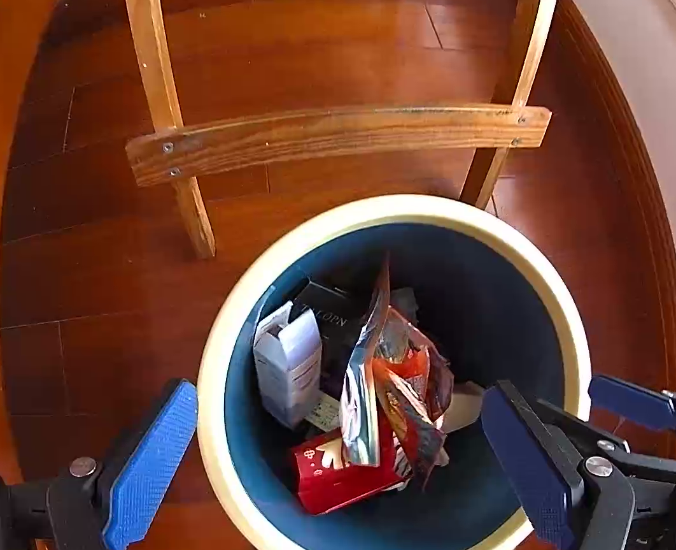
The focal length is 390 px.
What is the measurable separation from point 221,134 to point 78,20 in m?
0.648

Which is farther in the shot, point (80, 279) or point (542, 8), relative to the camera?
point (80, 279)

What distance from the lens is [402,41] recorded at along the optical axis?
24.67 inches

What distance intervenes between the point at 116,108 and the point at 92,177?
0.133 metres

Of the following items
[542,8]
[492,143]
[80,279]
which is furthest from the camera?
[80,279]

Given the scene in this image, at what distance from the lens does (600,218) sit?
1.984ft

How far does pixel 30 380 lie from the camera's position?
0.446m

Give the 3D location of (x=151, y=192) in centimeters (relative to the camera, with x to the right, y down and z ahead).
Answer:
(-27.5, -12.1, 52.3)

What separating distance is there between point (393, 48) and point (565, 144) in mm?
366

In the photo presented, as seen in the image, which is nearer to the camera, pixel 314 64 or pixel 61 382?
pixel 61 382

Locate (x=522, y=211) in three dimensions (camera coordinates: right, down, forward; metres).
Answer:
(0.300, -0.102, 0.582)

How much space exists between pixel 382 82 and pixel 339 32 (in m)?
0.132

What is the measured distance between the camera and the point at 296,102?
57.7cm

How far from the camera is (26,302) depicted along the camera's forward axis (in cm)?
46.4

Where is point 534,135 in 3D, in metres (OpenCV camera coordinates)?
(0.228, -0.161, 0.394)

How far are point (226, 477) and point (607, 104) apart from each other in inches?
35.28

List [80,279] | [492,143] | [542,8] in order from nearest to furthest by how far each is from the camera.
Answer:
1. [542,8]
2. [492,143]
3. [80,279]

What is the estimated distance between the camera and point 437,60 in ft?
2.061

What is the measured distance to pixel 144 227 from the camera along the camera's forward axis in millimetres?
513

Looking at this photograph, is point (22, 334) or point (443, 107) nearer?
point (443, 107)

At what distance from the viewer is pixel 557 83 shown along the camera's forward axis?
647mm

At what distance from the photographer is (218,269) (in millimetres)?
519

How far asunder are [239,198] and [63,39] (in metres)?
0.575
